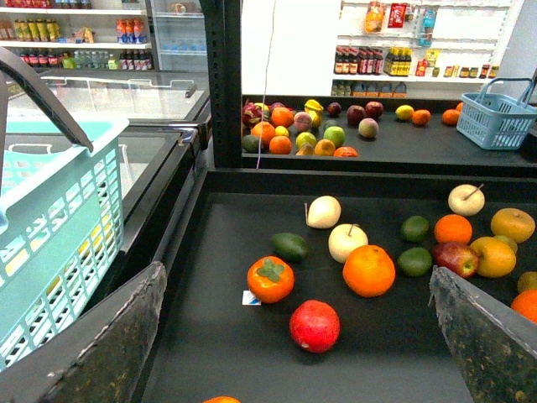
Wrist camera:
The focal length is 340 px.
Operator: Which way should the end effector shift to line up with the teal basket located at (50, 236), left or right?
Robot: left
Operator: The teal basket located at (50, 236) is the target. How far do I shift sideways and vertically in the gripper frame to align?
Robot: left 21.3 centimetres, down 11.2 centimetres
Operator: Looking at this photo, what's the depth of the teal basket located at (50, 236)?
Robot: 31.2 centimetres
